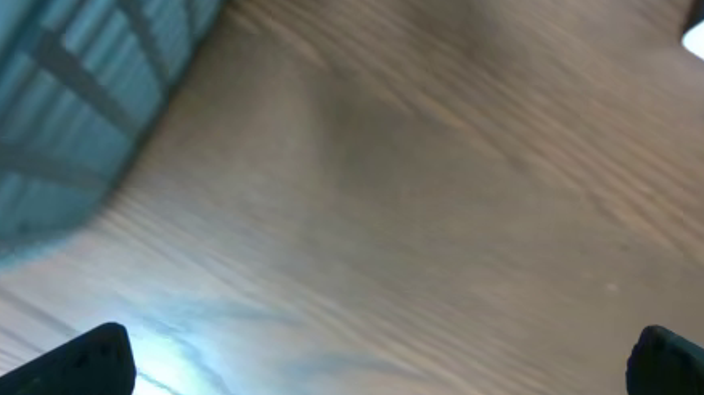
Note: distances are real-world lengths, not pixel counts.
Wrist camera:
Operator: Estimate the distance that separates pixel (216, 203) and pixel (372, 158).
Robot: I get 12 centimetres.
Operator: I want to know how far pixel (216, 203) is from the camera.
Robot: Around 39 centimetres.
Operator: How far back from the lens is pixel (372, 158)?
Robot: I'd estimate 41 centimetres.
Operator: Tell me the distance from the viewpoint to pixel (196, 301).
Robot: Approximately 39 centimetres.
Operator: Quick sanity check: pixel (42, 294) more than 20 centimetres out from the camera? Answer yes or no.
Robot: Yes
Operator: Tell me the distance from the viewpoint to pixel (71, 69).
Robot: Depth: 19 centimetres.
